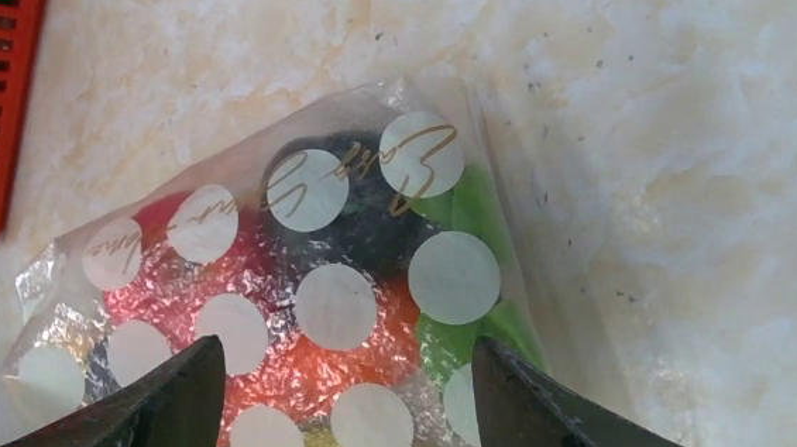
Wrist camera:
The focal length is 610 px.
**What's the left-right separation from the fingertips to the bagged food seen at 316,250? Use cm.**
1.2 cm to the left

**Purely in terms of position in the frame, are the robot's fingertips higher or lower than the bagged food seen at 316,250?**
lower

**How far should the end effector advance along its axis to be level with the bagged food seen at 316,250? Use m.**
0.053 m

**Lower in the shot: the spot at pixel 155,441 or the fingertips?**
the spot at pixel 155,441

